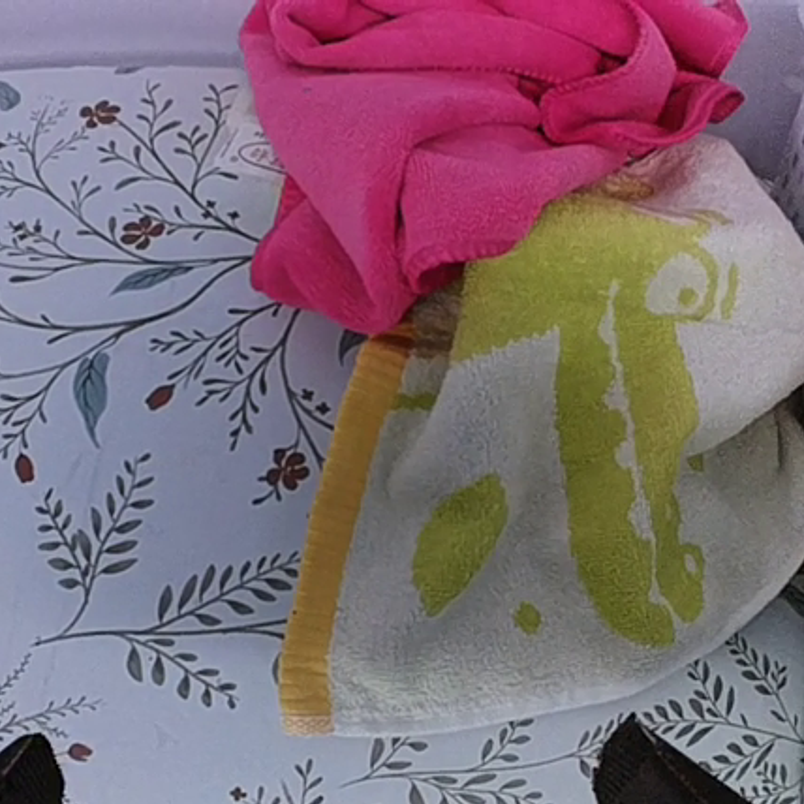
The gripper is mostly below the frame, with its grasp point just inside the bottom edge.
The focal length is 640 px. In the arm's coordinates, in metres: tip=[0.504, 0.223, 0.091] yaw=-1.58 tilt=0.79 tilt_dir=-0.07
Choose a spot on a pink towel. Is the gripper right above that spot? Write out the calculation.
Pink towel: at (425, 123)
Where the gripper would land: (315, 734)
Gap right in the picture ≈ 0.031 m
Gap up in the picture ≈ 0.153 m
Picture right, in the arm's axes = (cos(yaw), sin(yaw)) = (cos(-1.58), sin(-1.58)) = (-0.009, -1.000)
Picture up, in the arm's axes = (-sin(yaw), cos(yaw)) = (1.000, -0.009)
Move = gap right · picture right + gap up · picture up = 0.031 · (-0.009, -1.000) + 0.153 · (1.000, -0.009) = (0.153, -0.032) m
Goal = tip + move = (0.504, 0.223) + (0.153, -0.032) = (0.657, 0.191) m
Distance to move = √(0.153² + (-0.032)²) = 0.156 m
Lined up (within 0.02 m)? 0.156 ≥ 0.02, so no
